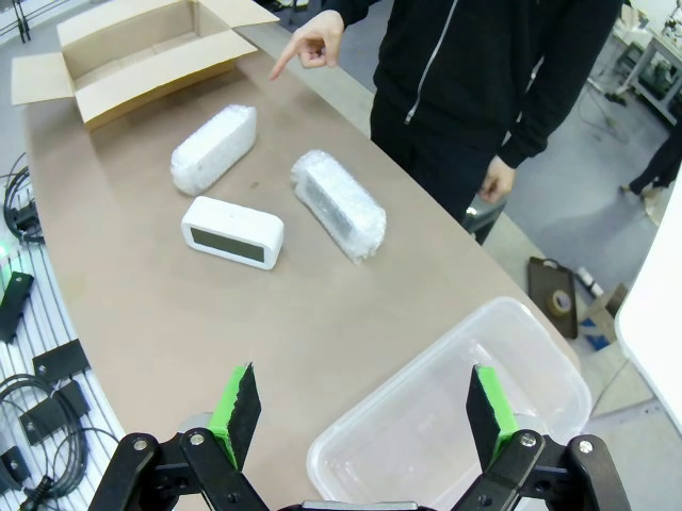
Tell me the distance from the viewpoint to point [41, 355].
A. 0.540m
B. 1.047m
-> A. 0.540m
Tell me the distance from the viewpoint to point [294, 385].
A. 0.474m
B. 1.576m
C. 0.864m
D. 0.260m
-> A. 0.474m
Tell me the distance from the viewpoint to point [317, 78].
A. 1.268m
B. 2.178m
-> B. 2.178m
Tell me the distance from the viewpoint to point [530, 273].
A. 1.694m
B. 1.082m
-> A. 1.694m
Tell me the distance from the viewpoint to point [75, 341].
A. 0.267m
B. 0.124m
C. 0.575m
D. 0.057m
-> C. 0.575m
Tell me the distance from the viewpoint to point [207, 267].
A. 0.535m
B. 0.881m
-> A. 0.535m
